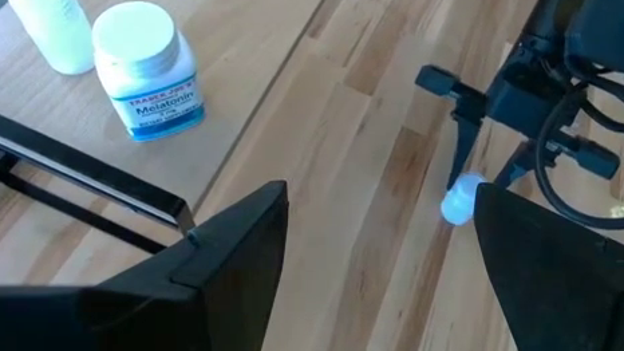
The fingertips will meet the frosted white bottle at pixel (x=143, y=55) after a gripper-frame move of 11.4 cm to the left, 1.6 cm up and 11.7 cm forward.
